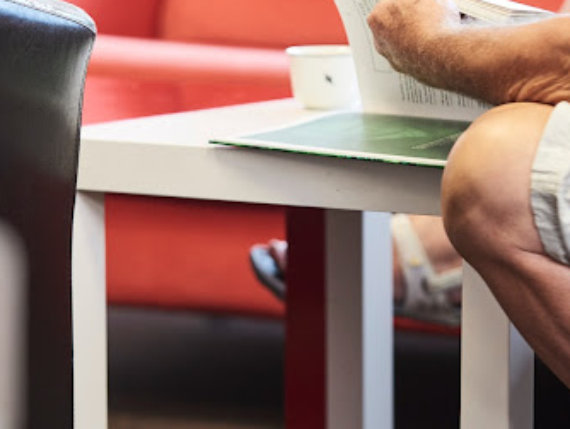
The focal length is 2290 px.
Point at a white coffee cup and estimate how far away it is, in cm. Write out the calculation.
Location: (323, 76)
Opposite edges: (287, 48), (357, 103)
Apparent size = sqrt((357 - 287)^2 + (103 - 48)^2) = 89 px
True size: about 12.0 cm
Depth = focal length * true size / apparent size = 2290 * 12.0 / 89 = 308.8 cm
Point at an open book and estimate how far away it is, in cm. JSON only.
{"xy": [383, 88], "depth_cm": 295.5}
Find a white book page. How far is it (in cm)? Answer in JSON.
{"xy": [369, 64], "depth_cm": 293.1}
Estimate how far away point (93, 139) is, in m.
2.82
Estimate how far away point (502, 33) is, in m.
2.68
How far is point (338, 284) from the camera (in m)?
3.23
